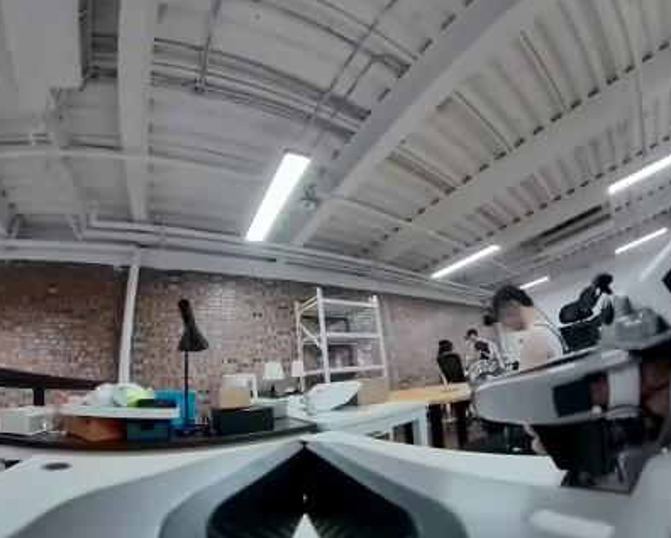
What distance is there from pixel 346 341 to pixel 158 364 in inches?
94.43

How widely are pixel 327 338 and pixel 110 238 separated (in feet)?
9.558

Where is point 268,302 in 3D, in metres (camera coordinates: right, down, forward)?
(-0.891, 0.443, 3.319)

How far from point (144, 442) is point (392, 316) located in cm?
428.7

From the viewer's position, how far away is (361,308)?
3.542m

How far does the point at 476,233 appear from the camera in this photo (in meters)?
4.174

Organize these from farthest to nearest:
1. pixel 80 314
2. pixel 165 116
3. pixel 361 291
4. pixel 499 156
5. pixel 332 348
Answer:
pixel 361 291 > pixel 332 348 > pixel 499 156 > pixel 80 314 > pixel 165 116

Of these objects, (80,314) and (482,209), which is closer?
(80,314)

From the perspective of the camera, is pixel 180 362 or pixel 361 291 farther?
pixel 361 291

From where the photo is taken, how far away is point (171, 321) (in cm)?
252.9

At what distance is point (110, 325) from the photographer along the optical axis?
6.995 ft

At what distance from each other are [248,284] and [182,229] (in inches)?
43.81

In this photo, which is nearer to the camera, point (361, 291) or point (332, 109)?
point (332, 109)

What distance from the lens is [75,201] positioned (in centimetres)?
180.4

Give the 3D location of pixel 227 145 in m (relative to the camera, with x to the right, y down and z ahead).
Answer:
(-0.940, -1.168, 2.165)

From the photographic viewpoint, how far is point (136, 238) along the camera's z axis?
2.367 m

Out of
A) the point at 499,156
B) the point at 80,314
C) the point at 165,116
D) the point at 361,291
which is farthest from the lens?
the point at 361,291

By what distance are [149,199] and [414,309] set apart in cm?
463.6

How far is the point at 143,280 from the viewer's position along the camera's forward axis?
8.288 feet

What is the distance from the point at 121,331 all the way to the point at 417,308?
487.2cm

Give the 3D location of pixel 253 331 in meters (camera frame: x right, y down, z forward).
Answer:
(-1.028, 0.777, 3.026)

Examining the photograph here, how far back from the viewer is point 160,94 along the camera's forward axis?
1555mm

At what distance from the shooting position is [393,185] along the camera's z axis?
10.006 ft
